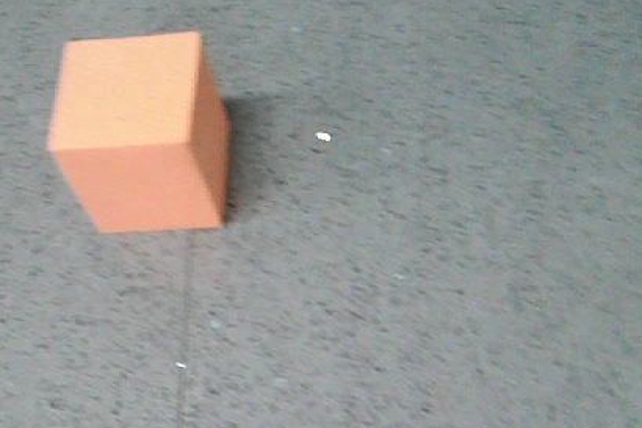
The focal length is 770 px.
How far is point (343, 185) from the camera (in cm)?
36.3
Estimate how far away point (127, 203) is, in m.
0.347
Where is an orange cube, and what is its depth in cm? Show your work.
Location: (140, 121)
Edge pixels: (134, 37), (144, 229)
Size in the image = √((144 − 134)² + (229 − 37)²) = 192 px
Physical size ≈ 8.3 cm
Distance = focal length × physical size / size in the image = 770 × 8.3 / 192 = 33.3 cm
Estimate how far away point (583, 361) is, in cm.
31.0
